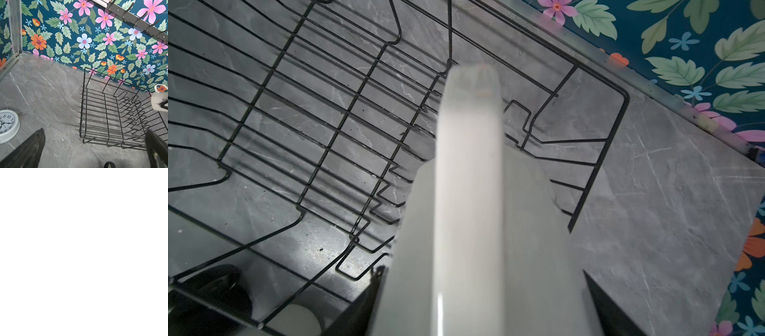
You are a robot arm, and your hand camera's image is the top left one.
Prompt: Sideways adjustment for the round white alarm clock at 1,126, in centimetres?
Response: Left by 28.3 cm

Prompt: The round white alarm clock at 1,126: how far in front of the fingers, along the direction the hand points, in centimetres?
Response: Approx. 16.0 cm

